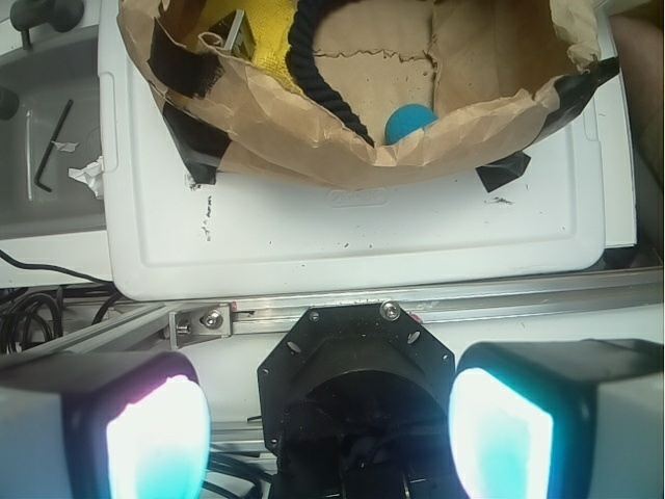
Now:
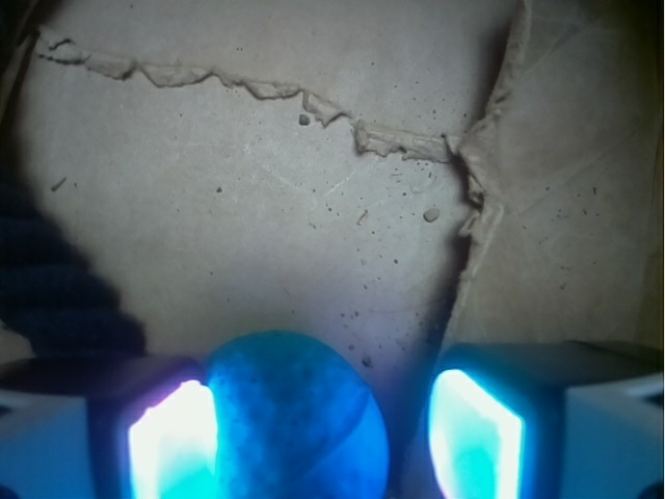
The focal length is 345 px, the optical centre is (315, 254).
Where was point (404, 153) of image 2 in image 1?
[413, 58]
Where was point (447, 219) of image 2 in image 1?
[430, 74]
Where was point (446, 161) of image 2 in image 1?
[425, 57]
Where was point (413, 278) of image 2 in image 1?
[423, 91]
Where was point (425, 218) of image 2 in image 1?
[423, 75]
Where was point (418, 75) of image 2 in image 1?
[412, 37]
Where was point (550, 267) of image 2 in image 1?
[463, 78]
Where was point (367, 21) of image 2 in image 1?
[395, 26]
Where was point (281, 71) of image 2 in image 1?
[375, 47]
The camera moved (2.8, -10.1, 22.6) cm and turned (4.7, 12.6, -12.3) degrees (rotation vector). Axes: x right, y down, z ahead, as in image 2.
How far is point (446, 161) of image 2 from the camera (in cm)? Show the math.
In image 1: (425, 57)
Lens distortion: too large to triangulate
Estimated depth ≈ 7.7 cm
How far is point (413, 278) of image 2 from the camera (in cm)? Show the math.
In image 1: (423, 91)
Lens distortion: small
Without the rotation = (423, 91) rotated by (-4.7, -12.6, 12.3) degrees = (369, 148)
Parallax in y = 148 - 278 = -130 px
Pixels from centre = 148 - 254 = -106 px
Depth = (focal length × move down - pixels from centre × move ahead) / parallax = (345 × (-10.1) - (-106) × 22.6) / (-130) = (-3484.5 - (-2395.6)) / (-130) = -1088.9 / (-130) = 8.4 cm
